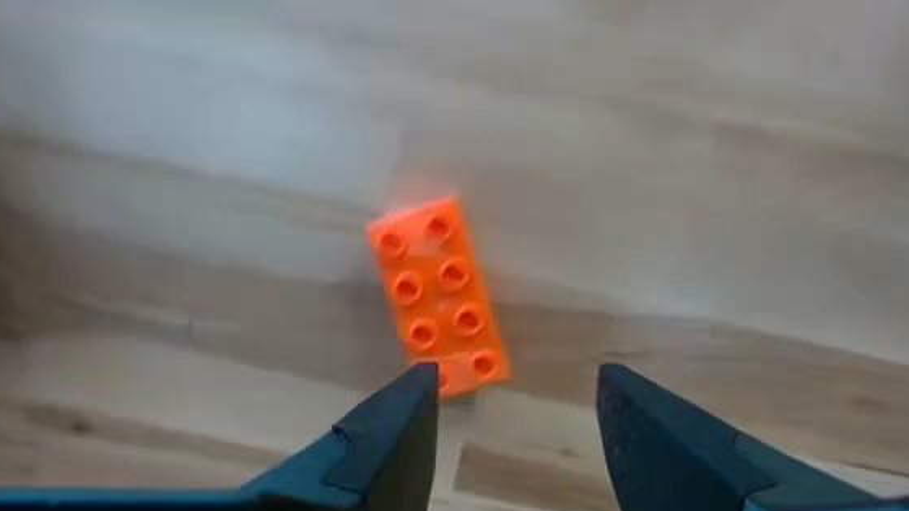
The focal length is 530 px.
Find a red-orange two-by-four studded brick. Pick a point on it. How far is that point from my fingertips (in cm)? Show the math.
Where the fingertips would meet: pixel (527, 390), depth ≈ 11.0 cm
Red-orange two-by-four studded brick: pixel (438, 295), depth ≈ 17.3 cm
Ahead = object depth − fingertip depth = 17.3 − 11.0 = 6.3 cm
Right of the fingertips ≈ -2.3 cm
Down from the fingertips ≈ -2.0 cm
Distance = √(ahead² + right² + down²) = √(6.3² + (-2.3)² + (-2.0)²) = 7.0 cm
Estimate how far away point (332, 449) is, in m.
0.068
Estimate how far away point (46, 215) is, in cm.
18.3
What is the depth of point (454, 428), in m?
0.197
